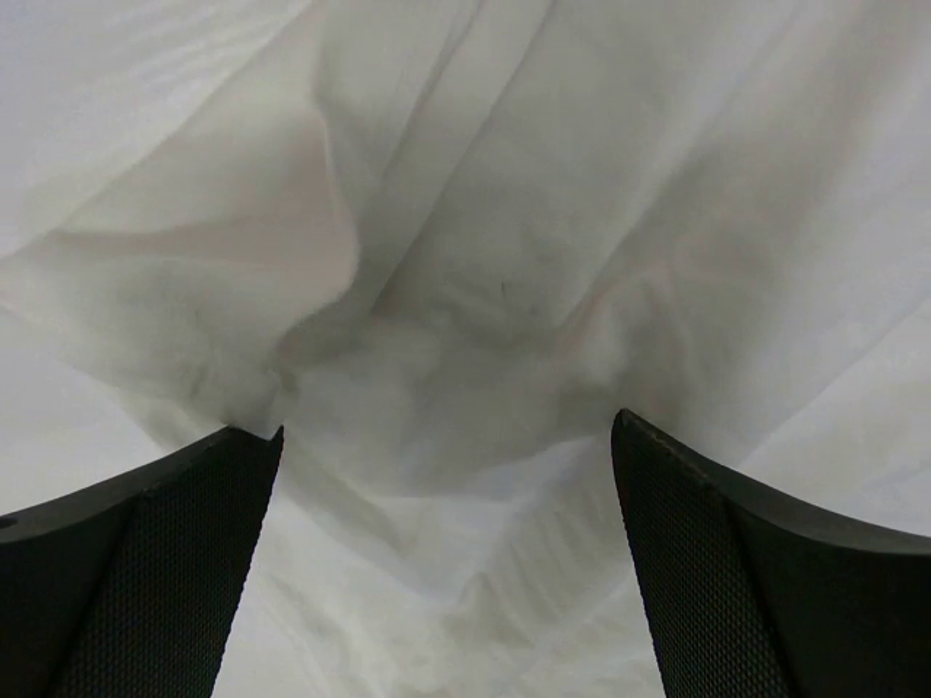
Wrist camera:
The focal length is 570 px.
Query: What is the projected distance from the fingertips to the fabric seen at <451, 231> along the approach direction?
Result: 27 mm
